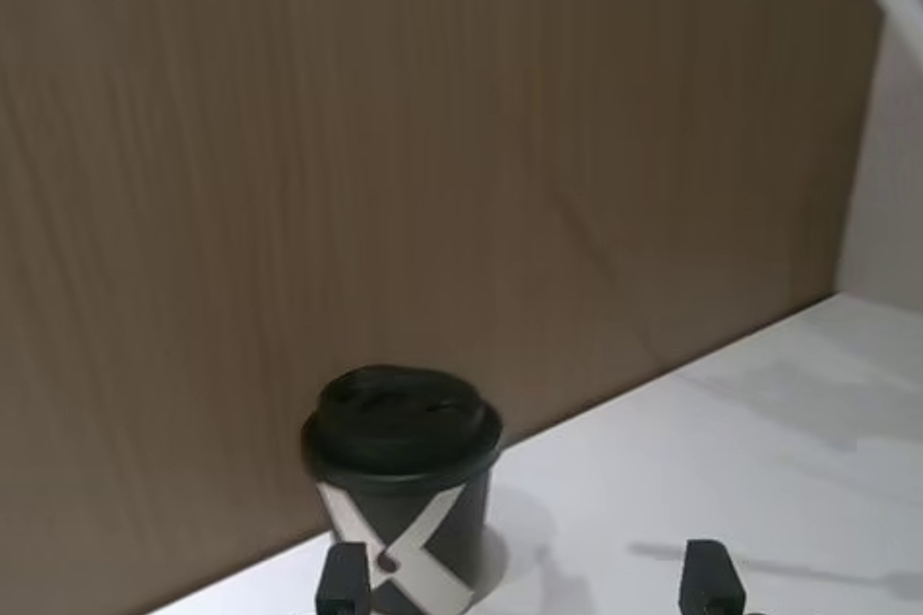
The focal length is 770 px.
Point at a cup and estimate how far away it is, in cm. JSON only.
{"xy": [406, 503], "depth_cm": 32.2}
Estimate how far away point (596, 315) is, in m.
0.50
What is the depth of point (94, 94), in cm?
28.2
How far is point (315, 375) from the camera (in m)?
0.38
